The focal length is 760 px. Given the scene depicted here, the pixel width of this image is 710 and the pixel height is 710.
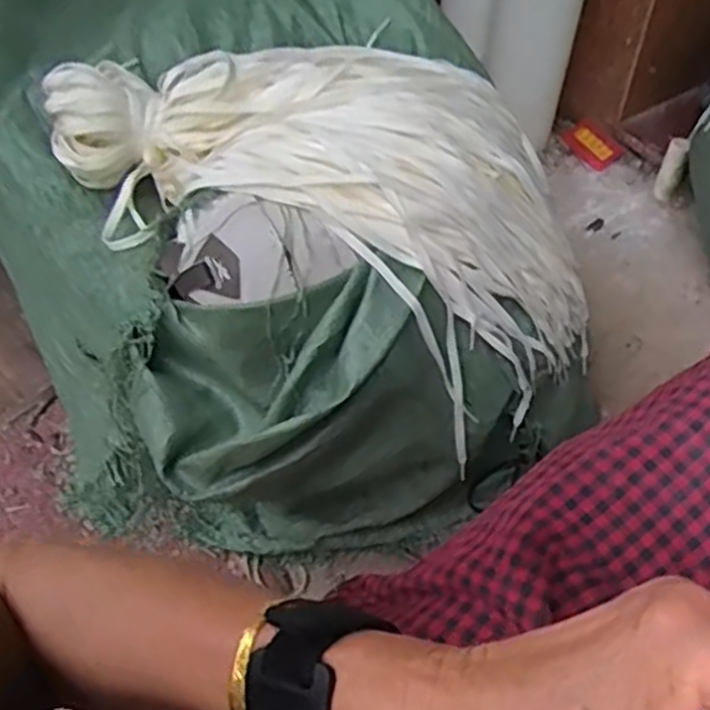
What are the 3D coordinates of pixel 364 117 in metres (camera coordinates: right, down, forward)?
(0.008, -0.185, 0.617)

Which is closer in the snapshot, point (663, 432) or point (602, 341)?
point (663, 432)

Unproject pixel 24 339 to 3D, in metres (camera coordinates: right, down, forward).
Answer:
(-0.425, -0.017, 1.014)

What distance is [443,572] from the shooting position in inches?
14.52

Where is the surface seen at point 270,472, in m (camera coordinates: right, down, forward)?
(-0.068, 0.097, 0.618)

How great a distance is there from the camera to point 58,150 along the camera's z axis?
25.55 inches

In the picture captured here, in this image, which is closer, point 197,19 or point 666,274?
point 197,19

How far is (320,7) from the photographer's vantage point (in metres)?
0.752

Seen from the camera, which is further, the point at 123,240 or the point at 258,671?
the point at 123,240

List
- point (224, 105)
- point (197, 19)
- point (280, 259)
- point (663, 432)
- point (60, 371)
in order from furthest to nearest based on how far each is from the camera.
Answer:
point (60, 371)
point (197, 19)
point (224, 105)
point (280, 259)
point (663, 432)

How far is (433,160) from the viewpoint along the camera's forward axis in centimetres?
60.5

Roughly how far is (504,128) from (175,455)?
0.408 metres

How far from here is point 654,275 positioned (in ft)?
3.135

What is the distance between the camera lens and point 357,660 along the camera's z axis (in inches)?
9.32

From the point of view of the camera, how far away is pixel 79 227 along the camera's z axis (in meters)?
0.659

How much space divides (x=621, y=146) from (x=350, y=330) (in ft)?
2.219

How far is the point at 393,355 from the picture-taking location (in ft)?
1.974

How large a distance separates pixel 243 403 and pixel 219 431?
3.0cm

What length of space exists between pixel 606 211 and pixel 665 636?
0.916 m

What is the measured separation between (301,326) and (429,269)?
11.0 cm

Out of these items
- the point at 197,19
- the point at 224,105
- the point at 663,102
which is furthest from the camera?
the point at 663,102

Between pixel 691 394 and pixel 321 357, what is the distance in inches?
11.33

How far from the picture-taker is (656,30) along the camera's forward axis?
1.001 metres
